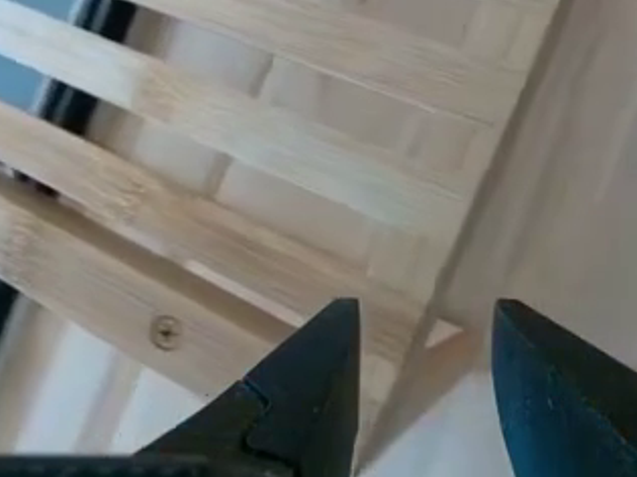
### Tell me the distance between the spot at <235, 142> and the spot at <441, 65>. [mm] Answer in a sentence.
The direct distance between the spot at <235, 142> and the spot at <441, 65> works out to 52 mm.

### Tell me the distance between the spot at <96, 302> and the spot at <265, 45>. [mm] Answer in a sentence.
The direct distance between the spot at <96, 302> and the spot at <265, 45> works out to 77 mm.

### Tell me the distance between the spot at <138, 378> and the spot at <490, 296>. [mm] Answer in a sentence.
The direct distance between the spot at <138, 378> and the spot at <490, 296> works out to 196 mm.

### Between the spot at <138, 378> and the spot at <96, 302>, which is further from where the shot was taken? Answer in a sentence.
Of the spot at <96, 302> and the spot at <138, 378>, the more remote from the camera is the spot at <138, 378>.

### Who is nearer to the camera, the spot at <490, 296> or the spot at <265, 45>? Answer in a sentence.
Of the spot at <265, 45> and the spot at <490, 296>, the one nearer the lens is the spot at <265, 45>.

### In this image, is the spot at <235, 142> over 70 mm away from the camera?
yes

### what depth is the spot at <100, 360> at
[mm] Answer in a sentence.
The estimated depth of the spot at <100, 360> from the camera is 379 mm.

